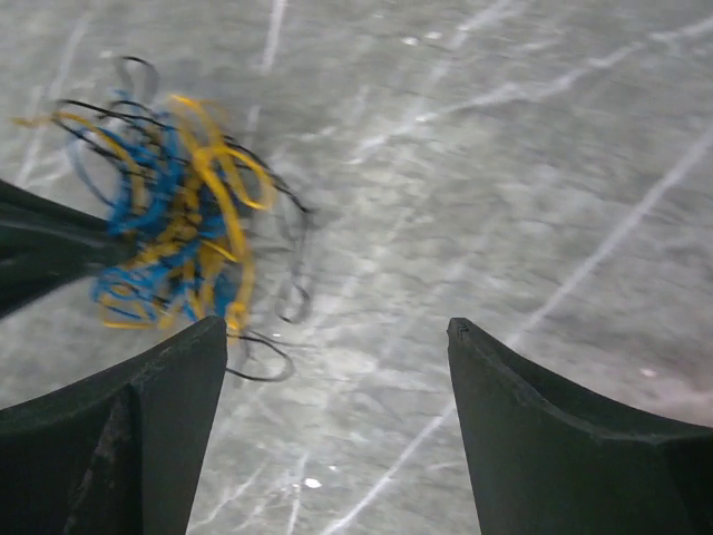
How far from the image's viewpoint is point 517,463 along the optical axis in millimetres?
85

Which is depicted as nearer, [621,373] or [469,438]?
[469,438]

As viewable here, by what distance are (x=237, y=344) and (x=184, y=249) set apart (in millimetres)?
62

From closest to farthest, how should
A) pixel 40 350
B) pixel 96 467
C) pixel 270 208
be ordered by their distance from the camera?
1. pixel 96 467
2. pixel 270 208
3. pixel 40 350

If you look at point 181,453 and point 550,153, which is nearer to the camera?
point 181,453

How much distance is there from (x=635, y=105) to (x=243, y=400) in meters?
0.24

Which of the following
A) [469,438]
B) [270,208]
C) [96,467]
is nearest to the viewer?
[96,467]

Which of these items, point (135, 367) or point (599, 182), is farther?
point (599, 182)

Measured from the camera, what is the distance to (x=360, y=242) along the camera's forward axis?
0.24 meters

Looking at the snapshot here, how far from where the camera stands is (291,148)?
0.796 ft

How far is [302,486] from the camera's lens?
26.0 cm

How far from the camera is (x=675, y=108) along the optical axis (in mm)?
193

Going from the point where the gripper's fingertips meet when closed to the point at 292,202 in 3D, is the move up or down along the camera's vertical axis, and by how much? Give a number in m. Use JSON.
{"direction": "up", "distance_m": 0.051}

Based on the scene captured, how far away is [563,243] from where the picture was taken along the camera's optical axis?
211 mm

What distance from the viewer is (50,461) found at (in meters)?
0.06

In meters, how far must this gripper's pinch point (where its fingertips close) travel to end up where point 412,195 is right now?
0.10

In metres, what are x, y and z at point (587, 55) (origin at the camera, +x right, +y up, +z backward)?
(0.097, 0.089, -0.201)

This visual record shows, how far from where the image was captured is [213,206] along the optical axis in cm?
23.0

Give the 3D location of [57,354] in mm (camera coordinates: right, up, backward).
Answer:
(-189, -55, -302)

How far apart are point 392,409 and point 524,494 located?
0.532 feet

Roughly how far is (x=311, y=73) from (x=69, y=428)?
0.21 metres

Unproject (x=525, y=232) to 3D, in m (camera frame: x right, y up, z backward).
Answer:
(0.075, 0.016, -0.215)

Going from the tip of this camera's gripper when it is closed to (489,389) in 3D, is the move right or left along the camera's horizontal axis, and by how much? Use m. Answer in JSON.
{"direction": "right", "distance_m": 0.035}

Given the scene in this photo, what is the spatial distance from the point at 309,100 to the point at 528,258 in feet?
0.42

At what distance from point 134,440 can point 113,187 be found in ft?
0.75

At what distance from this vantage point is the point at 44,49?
282 millimetres

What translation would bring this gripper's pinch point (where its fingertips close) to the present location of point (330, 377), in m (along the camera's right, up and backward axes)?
(-0.007, -0.038, -0.100)
